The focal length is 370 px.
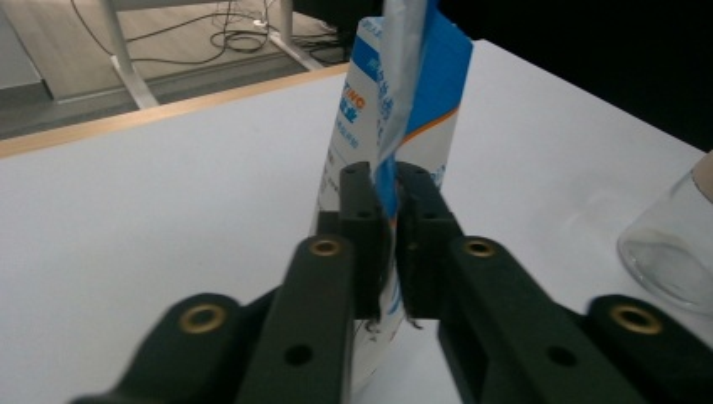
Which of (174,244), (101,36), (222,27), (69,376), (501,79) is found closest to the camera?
(69,376)

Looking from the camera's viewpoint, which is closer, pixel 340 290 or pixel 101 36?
pixel 340 290

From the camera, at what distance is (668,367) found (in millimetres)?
47

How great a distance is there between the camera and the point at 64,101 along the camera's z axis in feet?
4.27

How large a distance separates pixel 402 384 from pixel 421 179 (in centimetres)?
13.6

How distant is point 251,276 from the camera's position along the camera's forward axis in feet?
0.73

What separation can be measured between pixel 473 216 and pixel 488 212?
15 millimetres

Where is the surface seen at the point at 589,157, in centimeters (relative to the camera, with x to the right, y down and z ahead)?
(24.2, -4.7, 37.7)

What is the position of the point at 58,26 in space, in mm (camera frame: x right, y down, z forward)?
(-1358, -803, 1650)

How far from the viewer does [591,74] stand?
1.15 m

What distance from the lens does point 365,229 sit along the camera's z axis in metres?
0.08

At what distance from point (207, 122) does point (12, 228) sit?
0.15 m

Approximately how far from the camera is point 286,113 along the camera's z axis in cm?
34.7

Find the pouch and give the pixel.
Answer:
(421, 93)

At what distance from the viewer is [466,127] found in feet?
1.25

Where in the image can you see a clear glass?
[673,244]

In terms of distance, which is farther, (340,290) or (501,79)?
(501,79)

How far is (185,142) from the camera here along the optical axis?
29.8cm

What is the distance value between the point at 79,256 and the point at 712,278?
39.1cm
